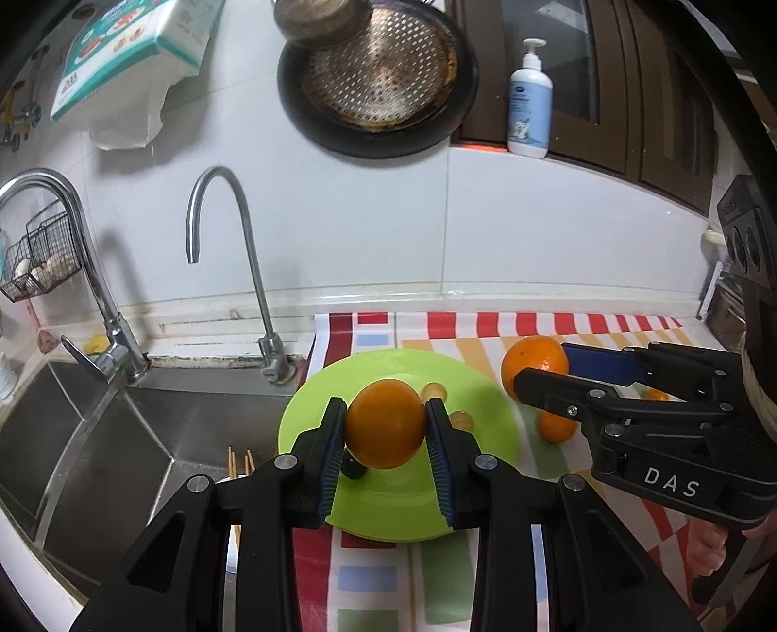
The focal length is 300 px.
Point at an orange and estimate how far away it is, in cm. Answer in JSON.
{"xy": [385, 428], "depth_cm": 9.9}
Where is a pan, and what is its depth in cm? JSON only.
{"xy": [379, 73], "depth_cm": 22.1}
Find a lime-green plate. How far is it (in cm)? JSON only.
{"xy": [388, 512], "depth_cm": 19.7}
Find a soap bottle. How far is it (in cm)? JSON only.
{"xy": [529, 101], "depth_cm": 27.1}
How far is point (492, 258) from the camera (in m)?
0.393
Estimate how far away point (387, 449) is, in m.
0.099
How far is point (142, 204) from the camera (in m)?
0.309
